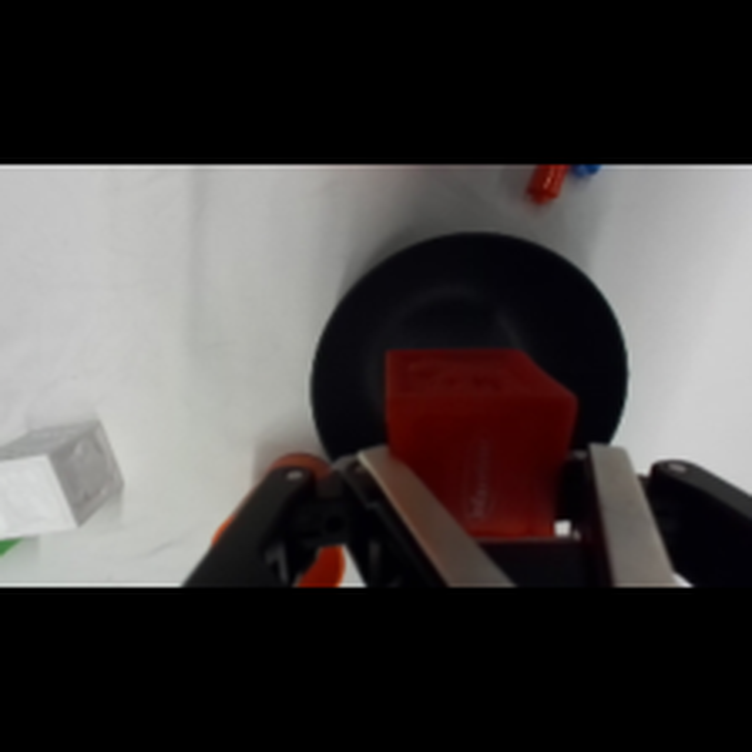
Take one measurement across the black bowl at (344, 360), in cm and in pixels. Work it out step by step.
True size ≈ 16.8 cm
Opposite edges: (317, 349), (622, 336)
Size in the image = √((622 - 317)² + (349 - 336)²) = 305 px
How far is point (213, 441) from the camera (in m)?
0.302
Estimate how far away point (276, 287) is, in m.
0.271
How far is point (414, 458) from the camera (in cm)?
11.5
